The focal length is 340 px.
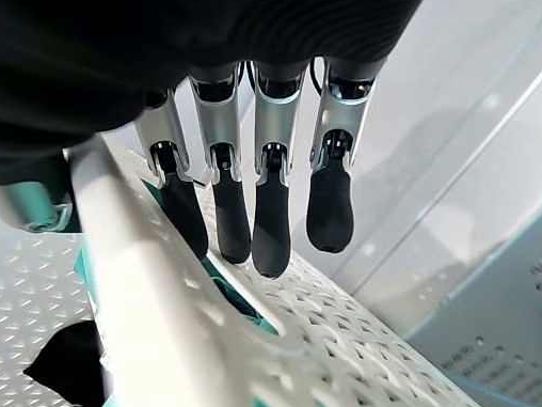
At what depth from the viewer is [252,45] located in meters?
0.08

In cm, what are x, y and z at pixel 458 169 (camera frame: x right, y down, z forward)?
(10.2, -1.8, 19.5)

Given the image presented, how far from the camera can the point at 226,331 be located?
0.209 ft

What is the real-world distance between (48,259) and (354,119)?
165 mm

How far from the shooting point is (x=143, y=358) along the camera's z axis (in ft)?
0.19

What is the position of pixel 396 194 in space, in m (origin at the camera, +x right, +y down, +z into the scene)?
(0.080, -0.005, 0.223)

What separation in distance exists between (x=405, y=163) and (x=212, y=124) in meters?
0.15

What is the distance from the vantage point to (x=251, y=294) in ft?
0.37

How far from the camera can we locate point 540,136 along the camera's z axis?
0.18 metres

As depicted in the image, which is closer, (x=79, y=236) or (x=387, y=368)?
(x=387, y=368)

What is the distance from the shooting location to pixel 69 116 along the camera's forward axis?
6.5cm

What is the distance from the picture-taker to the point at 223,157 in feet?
0.45

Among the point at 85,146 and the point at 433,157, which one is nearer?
the point at 85,146

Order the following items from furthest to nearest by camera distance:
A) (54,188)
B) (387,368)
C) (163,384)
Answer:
(387,368) > (54,188) > (163,384)

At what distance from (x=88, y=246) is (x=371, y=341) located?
0.11 metres

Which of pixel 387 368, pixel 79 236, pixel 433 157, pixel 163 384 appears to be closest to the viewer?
pixel 163 384

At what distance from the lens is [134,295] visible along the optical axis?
5.8cm

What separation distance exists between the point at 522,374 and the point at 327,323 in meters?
0.23

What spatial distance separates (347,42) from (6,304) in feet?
0.68

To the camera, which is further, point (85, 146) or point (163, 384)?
point (85, 146)

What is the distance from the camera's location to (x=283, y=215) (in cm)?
13.5

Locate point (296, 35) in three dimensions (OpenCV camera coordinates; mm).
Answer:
(5, -38, 82)
